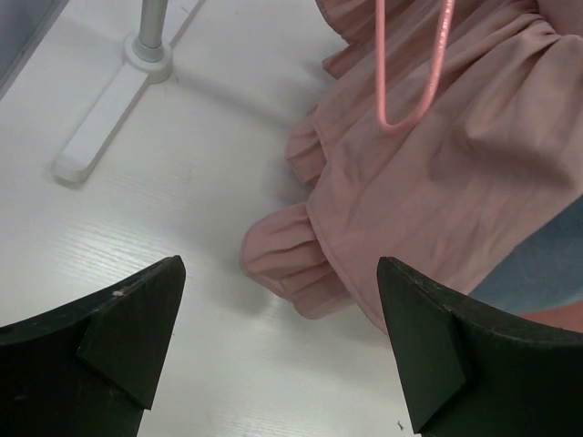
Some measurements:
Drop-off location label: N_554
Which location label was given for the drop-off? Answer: N_554
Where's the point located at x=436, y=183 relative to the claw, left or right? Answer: Going by the photo, right.
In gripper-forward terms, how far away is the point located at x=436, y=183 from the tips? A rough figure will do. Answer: Approx. 92 mm.
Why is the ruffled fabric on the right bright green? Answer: It isn't green, it's pink.
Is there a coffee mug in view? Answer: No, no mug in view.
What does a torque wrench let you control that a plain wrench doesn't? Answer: It lets you tighten a fastener to a set torque.
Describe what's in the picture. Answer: Two black gripper fingers at the bottom of the view point toward ruffled pink fabric and a hanging pink loop, with part of a metal stand with a white foot at the upper left over a pale surface.
